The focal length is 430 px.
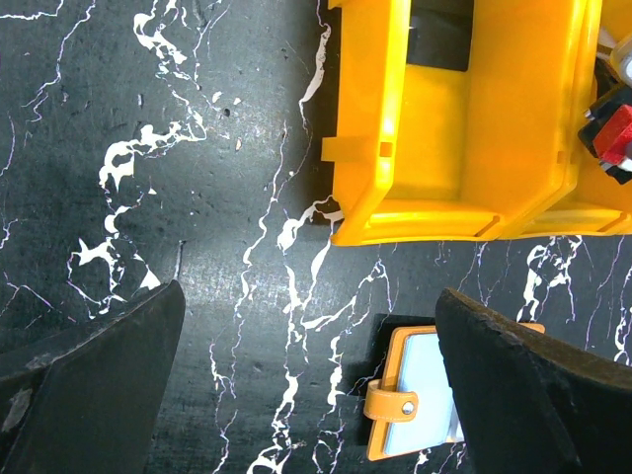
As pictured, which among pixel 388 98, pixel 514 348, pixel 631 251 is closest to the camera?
pixel 514 348

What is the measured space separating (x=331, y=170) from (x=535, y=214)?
0.132 m

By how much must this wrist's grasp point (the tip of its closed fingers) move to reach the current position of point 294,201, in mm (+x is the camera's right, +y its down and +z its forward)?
(-10, -41, 121)

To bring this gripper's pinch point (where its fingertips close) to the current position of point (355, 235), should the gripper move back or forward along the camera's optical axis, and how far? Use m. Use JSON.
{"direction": "forward", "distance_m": 0.094}

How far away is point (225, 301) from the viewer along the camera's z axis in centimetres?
26.6

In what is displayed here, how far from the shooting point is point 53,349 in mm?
87

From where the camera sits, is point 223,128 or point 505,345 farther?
point 223,128

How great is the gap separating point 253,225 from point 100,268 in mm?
90

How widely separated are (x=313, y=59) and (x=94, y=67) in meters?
0.122

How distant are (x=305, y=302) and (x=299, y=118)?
0.391 ft

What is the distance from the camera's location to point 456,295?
131mm

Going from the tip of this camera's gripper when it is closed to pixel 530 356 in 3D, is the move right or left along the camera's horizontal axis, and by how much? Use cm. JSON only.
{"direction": "right", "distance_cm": 4.6}

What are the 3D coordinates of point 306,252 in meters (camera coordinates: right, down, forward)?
(-0.006, 0.010, 0.279)

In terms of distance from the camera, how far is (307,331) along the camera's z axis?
290mm

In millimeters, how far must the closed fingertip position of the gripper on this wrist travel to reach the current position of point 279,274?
128

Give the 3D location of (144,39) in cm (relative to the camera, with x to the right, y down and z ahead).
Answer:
(-9.1, -10.5, 22.5)

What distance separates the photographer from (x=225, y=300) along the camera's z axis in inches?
10.46

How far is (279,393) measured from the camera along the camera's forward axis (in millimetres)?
290

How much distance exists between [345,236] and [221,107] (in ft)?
0.337

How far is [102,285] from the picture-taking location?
0.239 m

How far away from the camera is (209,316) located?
26.3 cm

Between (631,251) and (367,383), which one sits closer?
(367,383)

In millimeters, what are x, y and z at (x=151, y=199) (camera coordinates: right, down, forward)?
(-93, -21, 240)

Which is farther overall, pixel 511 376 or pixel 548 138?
pixel 548 138

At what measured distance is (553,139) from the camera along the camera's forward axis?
0.244 metres

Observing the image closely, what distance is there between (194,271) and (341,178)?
0.339 ft

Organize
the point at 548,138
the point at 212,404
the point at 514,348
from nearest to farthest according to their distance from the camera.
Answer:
the point at 514,348, the point at 548,138, the point at 212,404
